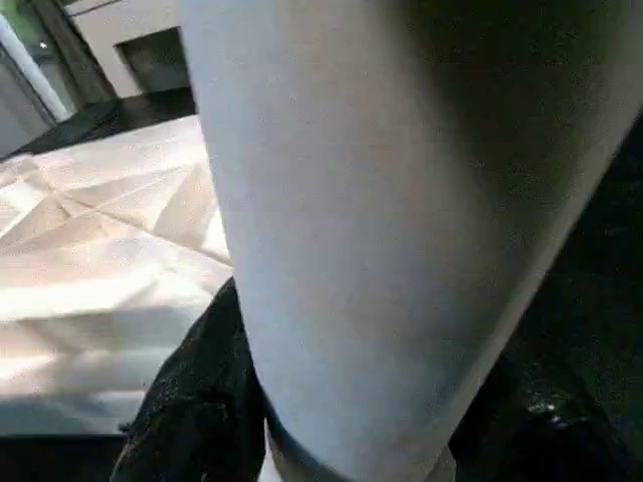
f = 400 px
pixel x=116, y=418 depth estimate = 24.3 cm
